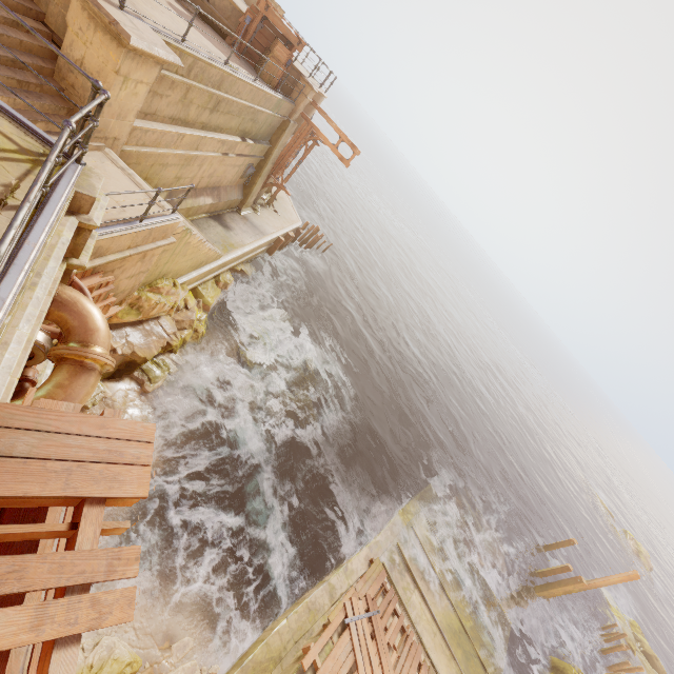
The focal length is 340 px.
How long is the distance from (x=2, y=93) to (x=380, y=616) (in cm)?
1580

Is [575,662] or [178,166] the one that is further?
[575,662]

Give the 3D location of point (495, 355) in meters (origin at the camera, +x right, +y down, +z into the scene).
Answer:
(30.06, 3.49, 63.91)

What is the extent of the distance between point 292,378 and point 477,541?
14.4 metres

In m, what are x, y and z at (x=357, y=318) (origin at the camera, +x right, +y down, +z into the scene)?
(1.70, -1.52, 27.86)

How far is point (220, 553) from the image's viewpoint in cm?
969

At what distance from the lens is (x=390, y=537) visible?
13.8 m

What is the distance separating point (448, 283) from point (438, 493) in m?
63.6

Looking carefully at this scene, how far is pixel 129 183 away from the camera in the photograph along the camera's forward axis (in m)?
7.84

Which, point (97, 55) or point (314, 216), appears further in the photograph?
point (314, 216)

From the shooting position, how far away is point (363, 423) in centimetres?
1931

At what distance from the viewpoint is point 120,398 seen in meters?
9.56

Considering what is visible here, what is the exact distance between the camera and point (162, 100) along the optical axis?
9.23 metres

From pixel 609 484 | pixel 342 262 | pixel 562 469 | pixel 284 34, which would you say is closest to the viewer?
pixel 284 34

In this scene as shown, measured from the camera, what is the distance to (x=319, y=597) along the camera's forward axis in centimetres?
984

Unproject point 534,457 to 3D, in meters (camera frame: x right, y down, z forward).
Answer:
(23.62, 14.42, 40.31)

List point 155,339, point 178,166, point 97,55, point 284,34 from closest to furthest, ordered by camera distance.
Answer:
point 97,55
point 155,339
point 178,166
point 284,34

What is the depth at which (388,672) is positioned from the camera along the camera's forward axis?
9.52 meters

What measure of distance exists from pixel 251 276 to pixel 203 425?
9519mm

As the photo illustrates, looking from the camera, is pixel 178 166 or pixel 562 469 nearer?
pixel 178 166

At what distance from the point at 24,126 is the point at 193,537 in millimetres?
9726

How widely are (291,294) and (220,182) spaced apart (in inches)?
329

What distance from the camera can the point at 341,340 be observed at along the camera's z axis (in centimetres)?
2353
